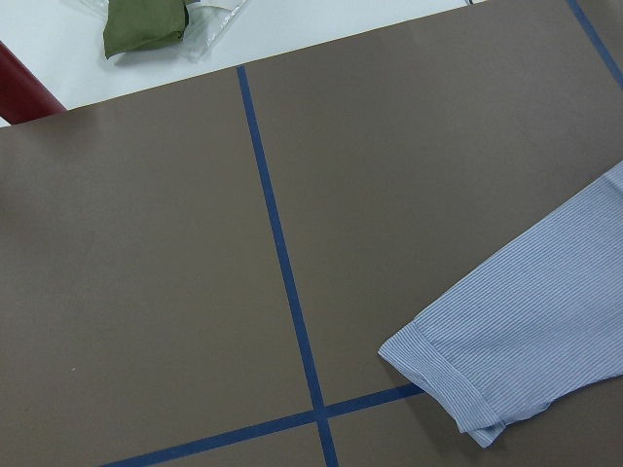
From the camera's point of view, is the green bag at 146,24 more than 0.36 m away? Reply YES or NO. Answer: YES
distance from camera to pixel 470,309 (metres)? Round it. Answer: Looks like 0.41 m.
How far would I have to move to get from the green bag at 146,24 to pixel 457,220 in a straight line (metres)? Round it. Answer: It comes to 0.53 m.
I'd like the distance from the camera to pixel 44,425. (Unit: metres) Round it. Answer: Roughly 0.41 m.
Estimate the camera's range to pixel 557,358. (Unit: metres) Round it. Answer: The camera is 0.39 m from pixel 557,358.
How far do you reckon pixel 470,309 is from pixel 44,425 (metres)? Round it. Answer: The distance is about 0.41 m.
i need the depth for pixel 472,211
(Unit: metres) Round it. Answer: Looks like 0.45 m.
Camera distance of pixel 562,296 (metres)? Round it. Answer: The camera is 0.41 m from pixel 562,296.
